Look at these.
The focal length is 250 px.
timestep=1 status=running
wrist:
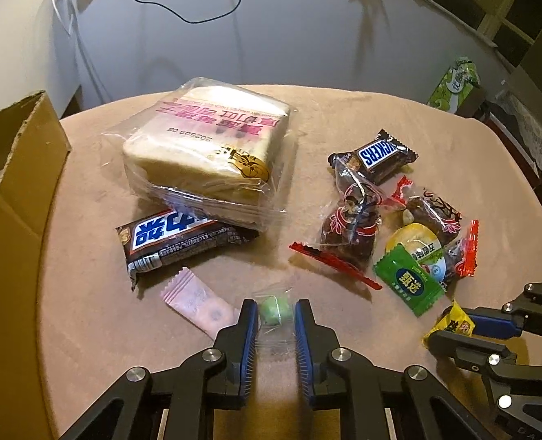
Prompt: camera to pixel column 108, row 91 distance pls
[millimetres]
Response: 502

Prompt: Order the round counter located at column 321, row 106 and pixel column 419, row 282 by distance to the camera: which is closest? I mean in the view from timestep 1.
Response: pixel column 419, row 282

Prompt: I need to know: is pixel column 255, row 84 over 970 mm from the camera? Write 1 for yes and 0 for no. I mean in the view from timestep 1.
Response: 0

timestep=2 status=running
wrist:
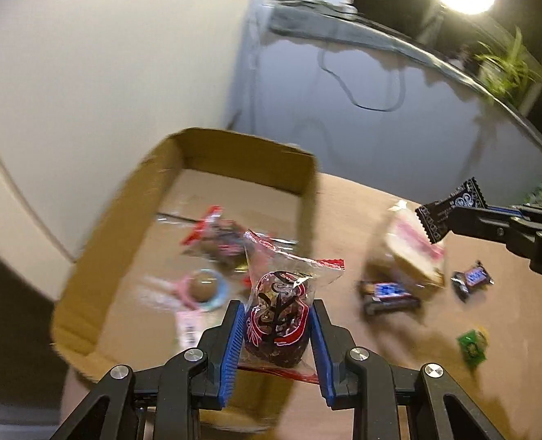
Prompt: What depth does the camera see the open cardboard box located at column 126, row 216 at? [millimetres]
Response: 208

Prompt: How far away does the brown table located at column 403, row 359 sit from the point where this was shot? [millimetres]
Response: 196

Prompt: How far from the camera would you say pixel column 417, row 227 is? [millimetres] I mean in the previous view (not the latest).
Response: 147

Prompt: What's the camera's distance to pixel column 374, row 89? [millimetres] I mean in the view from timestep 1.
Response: 713

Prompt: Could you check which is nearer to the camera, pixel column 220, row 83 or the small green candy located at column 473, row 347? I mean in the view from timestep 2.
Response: small green candy located at column 473, row 347

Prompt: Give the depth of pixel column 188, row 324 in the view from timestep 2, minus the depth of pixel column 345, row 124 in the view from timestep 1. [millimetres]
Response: -33

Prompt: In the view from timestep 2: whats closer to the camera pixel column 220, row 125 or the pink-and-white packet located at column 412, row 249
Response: pink-and-white packet located at column 412, row 249

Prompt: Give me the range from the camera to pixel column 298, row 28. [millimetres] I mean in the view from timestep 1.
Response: 502

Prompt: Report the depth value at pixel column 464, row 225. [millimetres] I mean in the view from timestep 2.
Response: 124

